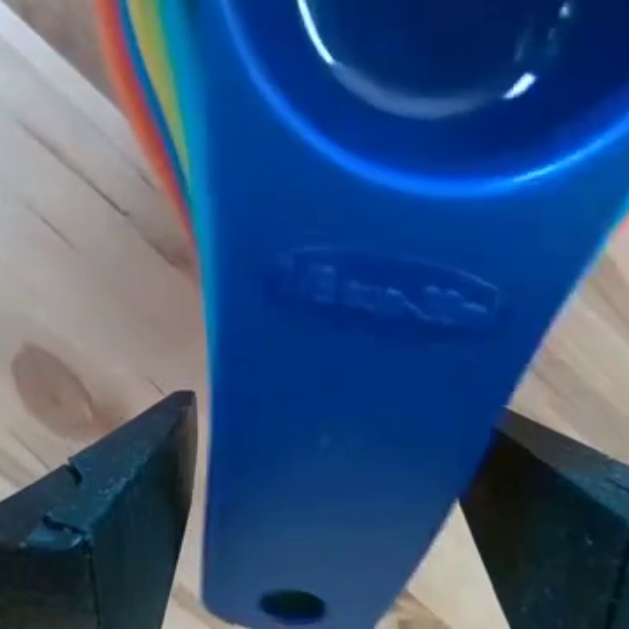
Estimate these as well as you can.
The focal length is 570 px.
<question>the move, not forward, that aims the claw at the blue handle in cm? Format: JSON Use signs: + is right and down.</question>
<answer>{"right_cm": 0.4, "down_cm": -4.0}</answer>
